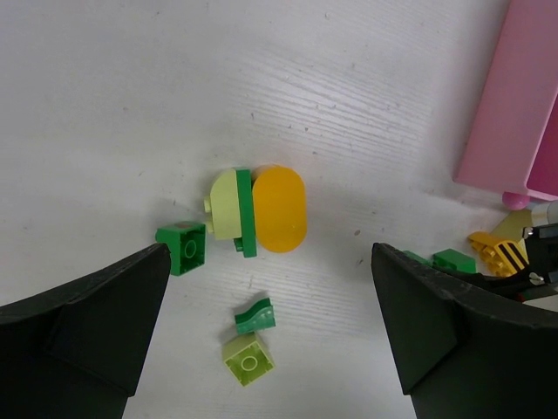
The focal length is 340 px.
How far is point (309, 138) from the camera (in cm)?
27.2
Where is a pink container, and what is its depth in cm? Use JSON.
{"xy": [510, 159], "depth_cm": 25.4}
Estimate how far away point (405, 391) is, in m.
0.11
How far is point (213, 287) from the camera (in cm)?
27.9
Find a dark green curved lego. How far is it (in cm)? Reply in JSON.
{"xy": [258, 318], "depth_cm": 27.8}
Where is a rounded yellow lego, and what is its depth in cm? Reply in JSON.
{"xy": [277, 189], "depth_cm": 24.2}
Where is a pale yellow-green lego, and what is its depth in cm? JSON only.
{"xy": [221, 202], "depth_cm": 23.6}
